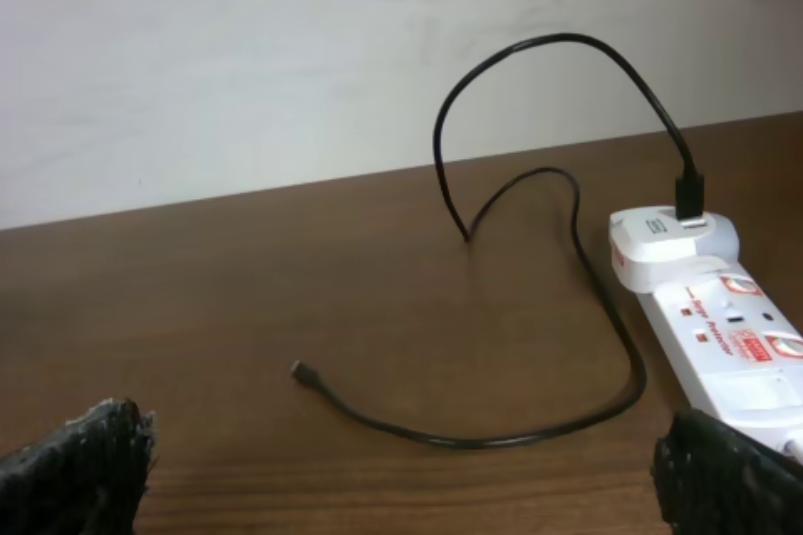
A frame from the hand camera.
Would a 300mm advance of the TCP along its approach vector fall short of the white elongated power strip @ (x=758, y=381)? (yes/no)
no
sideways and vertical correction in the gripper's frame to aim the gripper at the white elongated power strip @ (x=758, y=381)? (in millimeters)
right: 173mm, then down: 108mm
